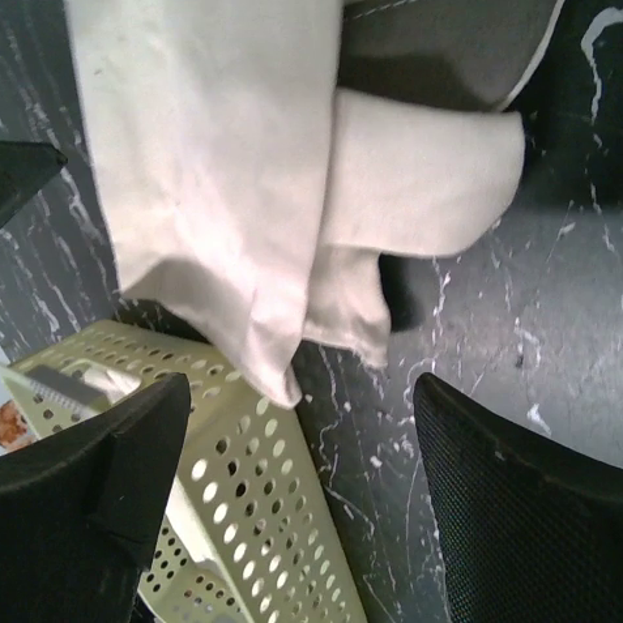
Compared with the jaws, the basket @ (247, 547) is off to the left.
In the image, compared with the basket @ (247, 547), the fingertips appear higher.
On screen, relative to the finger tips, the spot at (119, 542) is lower.
